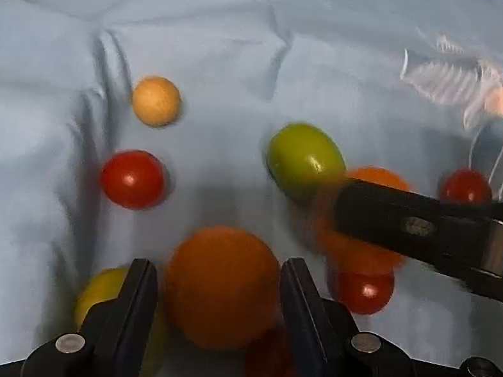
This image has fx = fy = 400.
> If only the left half of the picture were kept, would the tan ball be cropped out?
no
> Which direction of camera yaw, left or right, would take the tan ball farther from the middle of the image?
right
> With y measured upward from the image's bottom edge, which of the red tomato at pixel (134, 175) or the tan ball comes first when sorting by y descending?
the tan ball
